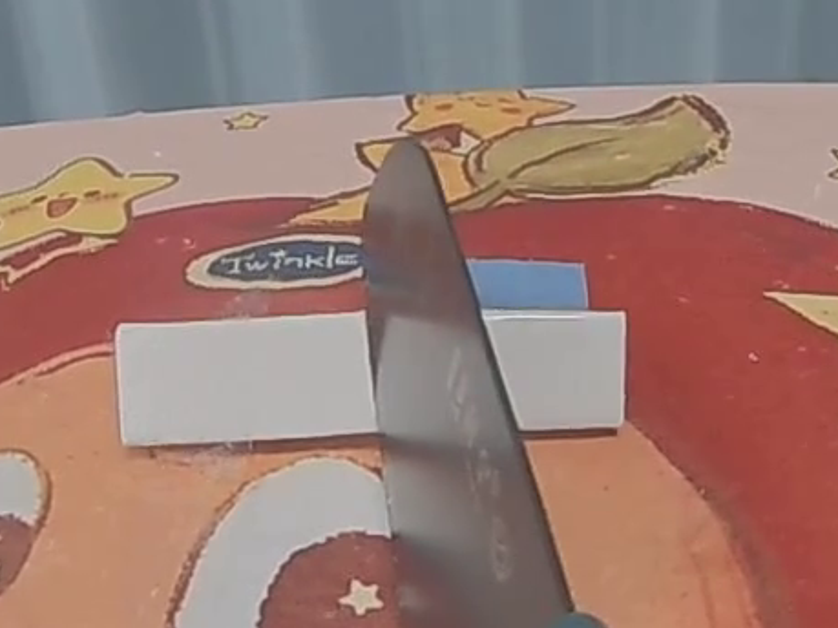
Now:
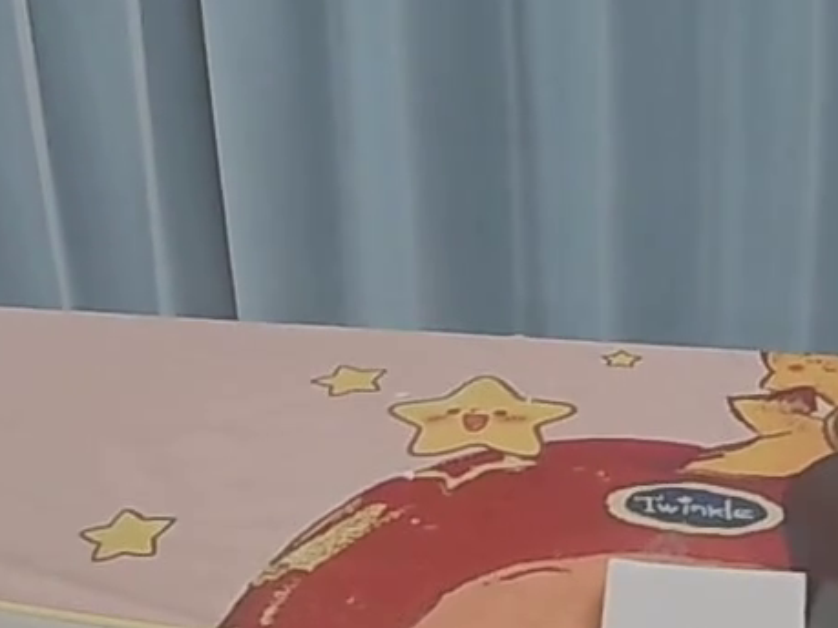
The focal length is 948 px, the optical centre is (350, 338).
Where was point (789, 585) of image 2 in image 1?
[349, 328]
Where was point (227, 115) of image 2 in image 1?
out of view
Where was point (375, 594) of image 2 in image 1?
out of view
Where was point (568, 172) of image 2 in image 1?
out of view
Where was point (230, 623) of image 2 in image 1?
out of view
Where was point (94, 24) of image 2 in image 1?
out of view
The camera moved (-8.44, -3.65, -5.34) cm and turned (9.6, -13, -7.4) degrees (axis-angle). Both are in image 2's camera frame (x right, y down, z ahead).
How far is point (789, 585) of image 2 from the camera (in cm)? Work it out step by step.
Match in image 1: (349, 328)
Lens distortion: too large to triangulate
Depth by eye ≈ 26.0 cm
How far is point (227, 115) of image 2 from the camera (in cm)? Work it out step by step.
Match in image 1: out of view, so can't triangulate
Depth by eye ≈ 104.5 cm
